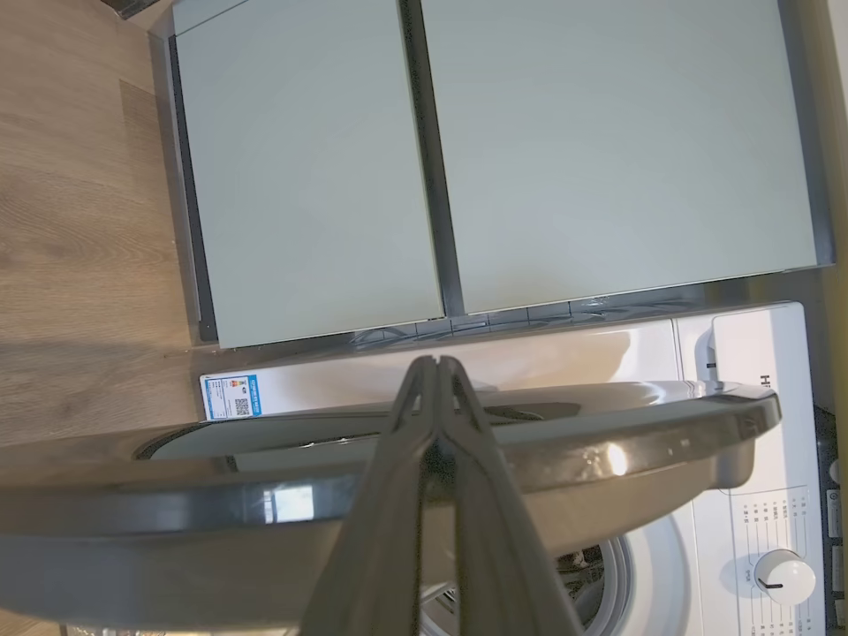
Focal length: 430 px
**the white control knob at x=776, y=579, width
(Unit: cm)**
Probably around 5.3 cm.

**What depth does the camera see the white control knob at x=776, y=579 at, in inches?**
Somewhere near 15.6 in.

